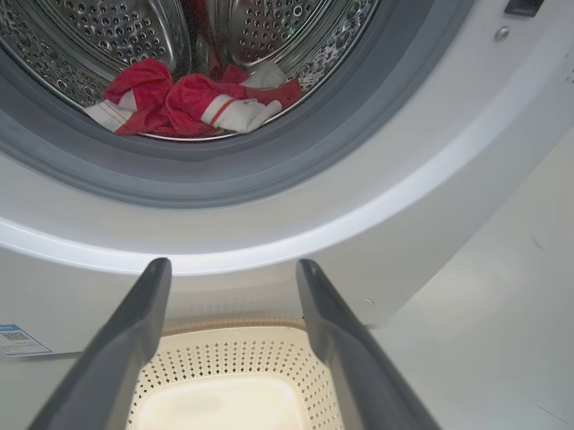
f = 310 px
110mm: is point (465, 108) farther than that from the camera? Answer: yes
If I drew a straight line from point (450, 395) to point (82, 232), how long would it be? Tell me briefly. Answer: They're about 548mm apart.
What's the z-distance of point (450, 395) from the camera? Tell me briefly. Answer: Depth: 481mm.
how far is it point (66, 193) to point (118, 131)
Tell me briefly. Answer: That's roughly 68mm.
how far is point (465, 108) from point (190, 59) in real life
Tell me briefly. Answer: roughly 423mm
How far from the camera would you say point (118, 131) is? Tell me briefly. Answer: Around 247mm.
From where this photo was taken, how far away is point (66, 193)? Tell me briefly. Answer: I'd estimate 217mm.
